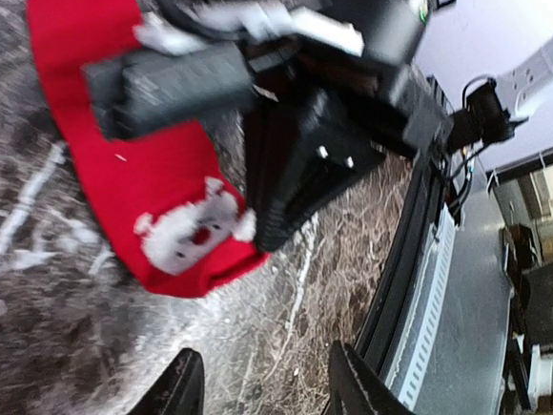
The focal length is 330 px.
The straight-line distance between the gripper tips and the red sock is 3.8 inches.
